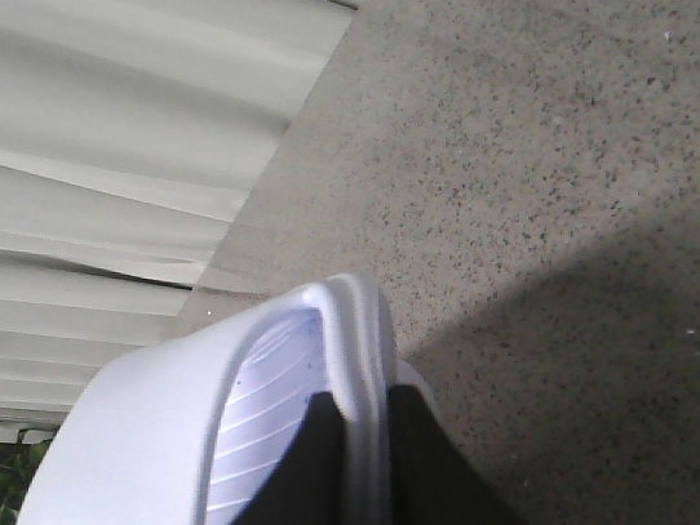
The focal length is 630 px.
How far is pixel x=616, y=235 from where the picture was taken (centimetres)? Depth: 23.3 centimetres.
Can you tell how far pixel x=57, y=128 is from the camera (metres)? Looks like 0.651 metres.
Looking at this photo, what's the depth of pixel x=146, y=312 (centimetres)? The camera is 105.4 centimetres from pixel x=146, y=312.
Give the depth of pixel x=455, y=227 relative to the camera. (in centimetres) 33.5 centimetres from the camera.
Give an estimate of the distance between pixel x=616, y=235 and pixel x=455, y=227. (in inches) Roughly 4.4 inches.
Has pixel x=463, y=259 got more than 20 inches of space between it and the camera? no
